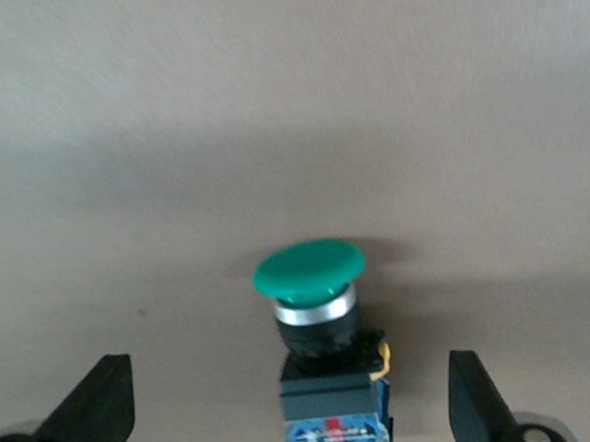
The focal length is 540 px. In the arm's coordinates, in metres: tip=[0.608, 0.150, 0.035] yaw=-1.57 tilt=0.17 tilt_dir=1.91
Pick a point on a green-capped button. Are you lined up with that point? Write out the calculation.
Green-capped button: at (306, 274)
Spot straight below the gripper: (305, 337)
Offset right in the image ≈ 0.000 m
Offset up in the image ≈ 0.022 m
Image right, in the arm's axes = (cos(yaw), sin(yaw)) = (cos(-1.57), sin(-1.57)) = (0.001, -1.000)
Image up, in the arm's axes = (-sin(yaw), cos(yaw)) = (1.000, 0.001)
Move = offset right × image right + offset up × image up = 0.000 × (0.001, -1.000) + 0.022 × (1.000, 0.001) = (0.022, 0.000) m
New position = tip + move = (0.608, 0.150) + (0.022, 0.000) = (0.630, 0.150) m
Length of the move = √(0.022² + 0.000²) = 0.022 m
Lined up (within 0.02 m)? 0.022 ≥ 0.02, so no
